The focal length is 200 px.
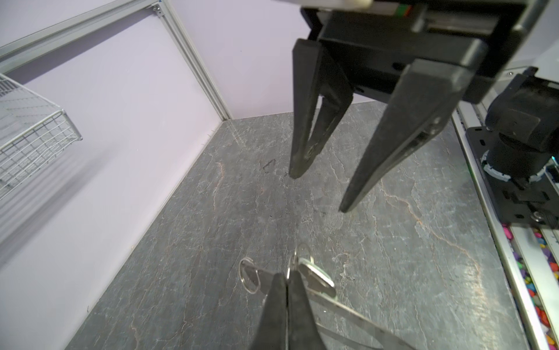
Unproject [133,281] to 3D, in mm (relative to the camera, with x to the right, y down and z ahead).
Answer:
(-329, 225, 432)

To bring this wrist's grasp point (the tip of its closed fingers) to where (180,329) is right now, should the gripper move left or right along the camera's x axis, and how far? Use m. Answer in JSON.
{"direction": "left", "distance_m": 0.175}

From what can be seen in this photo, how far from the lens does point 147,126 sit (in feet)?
1.856

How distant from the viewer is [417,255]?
29.3 centimetres

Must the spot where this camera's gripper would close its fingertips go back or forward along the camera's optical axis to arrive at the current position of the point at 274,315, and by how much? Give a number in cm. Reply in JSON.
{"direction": "back", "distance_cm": 2.7}

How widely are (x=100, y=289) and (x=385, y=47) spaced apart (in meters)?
0.665

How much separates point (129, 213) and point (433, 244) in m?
0.674

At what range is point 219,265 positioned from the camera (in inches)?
15.26

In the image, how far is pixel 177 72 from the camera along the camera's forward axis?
650mm

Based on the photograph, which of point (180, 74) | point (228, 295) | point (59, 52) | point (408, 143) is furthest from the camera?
point (180, 74)

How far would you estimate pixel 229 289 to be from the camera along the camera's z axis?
351 mm

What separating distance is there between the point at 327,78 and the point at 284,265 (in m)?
0.309

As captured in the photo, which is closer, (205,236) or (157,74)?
(205,236)

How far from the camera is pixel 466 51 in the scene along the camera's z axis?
7.4 centimetres

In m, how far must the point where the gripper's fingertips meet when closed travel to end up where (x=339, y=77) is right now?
0.122

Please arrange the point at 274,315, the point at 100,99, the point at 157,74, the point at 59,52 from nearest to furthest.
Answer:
1. the point at 274,315
2. the point at 59,52
3. the point at 100,99
4. the point at 157,74

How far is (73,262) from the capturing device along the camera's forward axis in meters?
0.424

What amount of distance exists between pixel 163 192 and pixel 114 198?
0.399ft

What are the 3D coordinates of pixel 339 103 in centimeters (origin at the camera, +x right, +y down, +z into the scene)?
(4.2, -4.8, 14.5)

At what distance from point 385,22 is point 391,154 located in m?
0.056

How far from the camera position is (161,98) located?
1.970ft

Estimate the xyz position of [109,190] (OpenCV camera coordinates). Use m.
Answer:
(-0.429, 0.043, 0.485)

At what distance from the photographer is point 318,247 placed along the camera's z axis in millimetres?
347

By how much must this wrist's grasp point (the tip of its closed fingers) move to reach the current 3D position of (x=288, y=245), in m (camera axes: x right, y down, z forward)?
(0.011, 0.077, 0.274)

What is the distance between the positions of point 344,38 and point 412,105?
4.6 cm

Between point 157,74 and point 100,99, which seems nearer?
point 100,99

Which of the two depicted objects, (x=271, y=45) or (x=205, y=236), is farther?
(x=271, y=45)
